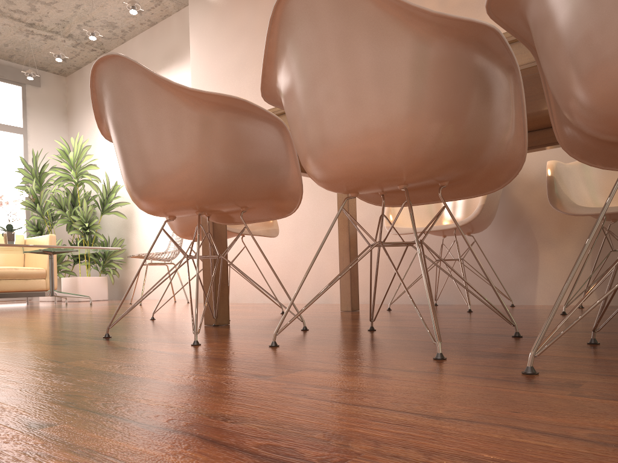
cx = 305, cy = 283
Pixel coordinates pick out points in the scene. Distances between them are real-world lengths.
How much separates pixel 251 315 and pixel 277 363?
1702 millimetres

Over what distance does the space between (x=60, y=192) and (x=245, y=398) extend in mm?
7445

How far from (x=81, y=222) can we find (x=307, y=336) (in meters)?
5.70

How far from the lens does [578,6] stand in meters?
0.87

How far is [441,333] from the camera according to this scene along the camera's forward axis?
1.65 m

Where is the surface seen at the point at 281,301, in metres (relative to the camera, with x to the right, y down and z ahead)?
(-0.19, 0.15, 4.31)

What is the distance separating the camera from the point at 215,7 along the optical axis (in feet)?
15.6

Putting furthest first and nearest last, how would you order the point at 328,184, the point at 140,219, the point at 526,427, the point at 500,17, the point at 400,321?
the point at 140,219, the point at 400,321, the point at 328,184, the point at 500,17, the point at 526,427

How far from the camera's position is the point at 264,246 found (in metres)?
4.43

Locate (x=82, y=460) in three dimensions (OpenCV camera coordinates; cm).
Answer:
(-22, 18, 53)

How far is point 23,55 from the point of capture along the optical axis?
734 centimetres

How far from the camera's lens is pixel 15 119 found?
24.8 ft

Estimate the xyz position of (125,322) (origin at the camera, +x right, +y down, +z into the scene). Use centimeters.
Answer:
(-86, 19, 254)

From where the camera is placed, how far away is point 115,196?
22.5 feet

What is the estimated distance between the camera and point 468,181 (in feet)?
4.95

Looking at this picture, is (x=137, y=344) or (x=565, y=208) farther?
(x=565, y=208)

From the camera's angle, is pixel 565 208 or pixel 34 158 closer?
pixel 565 208

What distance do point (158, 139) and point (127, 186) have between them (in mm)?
248

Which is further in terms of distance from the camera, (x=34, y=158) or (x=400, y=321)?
(x=34, y=158)

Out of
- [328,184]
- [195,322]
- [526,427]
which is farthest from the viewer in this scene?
[195,322]

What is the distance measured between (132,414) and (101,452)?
0.53 feet

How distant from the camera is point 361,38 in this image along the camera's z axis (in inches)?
46.6

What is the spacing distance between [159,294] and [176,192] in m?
5.25
